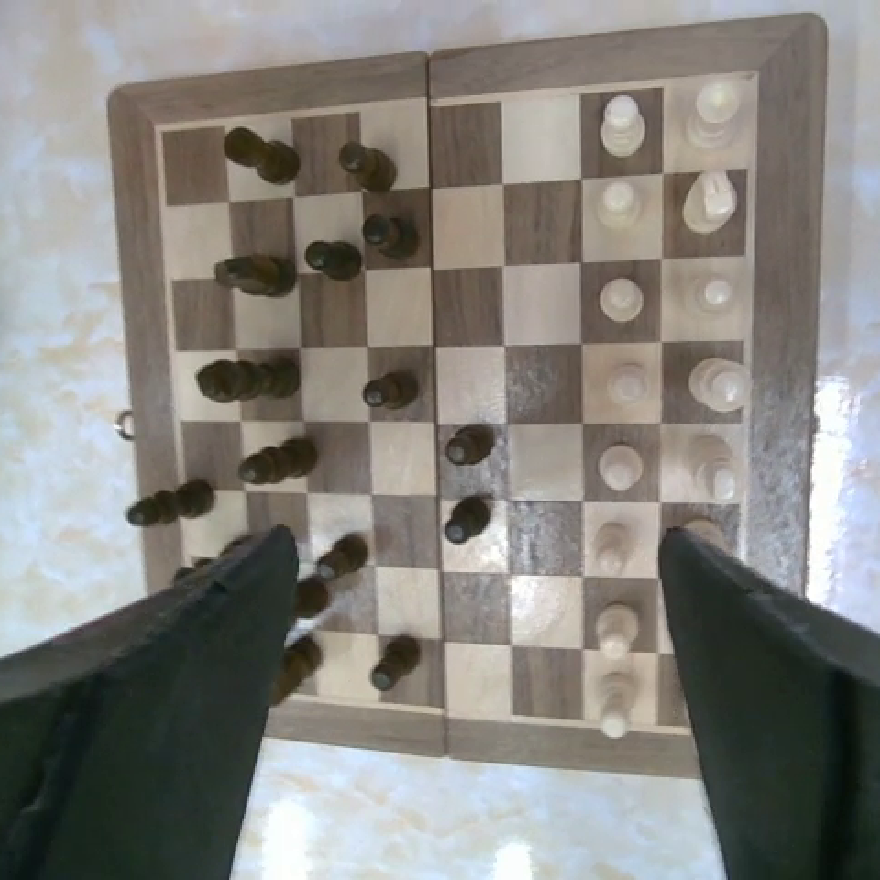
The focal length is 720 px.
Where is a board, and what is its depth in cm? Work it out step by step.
Location: (490, 316)
Edges: (465, 50), (518, 761)
Size in pixels = √((518 - 465)² + (761 - 50)²) = 713 px
Actual size ≈ 28.7 cm
Distance = focal length × actual size / size in pixels = 720 × 28.7 / 713 = 29.0 cm
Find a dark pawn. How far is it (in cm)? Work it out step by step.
Location: (274, 160)
Edges: (226, 137), (296, 172)
Size in pixels = √((296 - 226)² + (172 - 137)²) = 78 px
Actual size ≈ 3.1 cm
Distance = focal length × actual size / size in pixels = 720 × 3.1 / 78 = 28.6 cm
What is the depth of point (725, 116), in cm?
22.9
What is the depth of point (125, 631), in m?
0.090
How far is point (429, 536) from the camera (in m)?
0.298
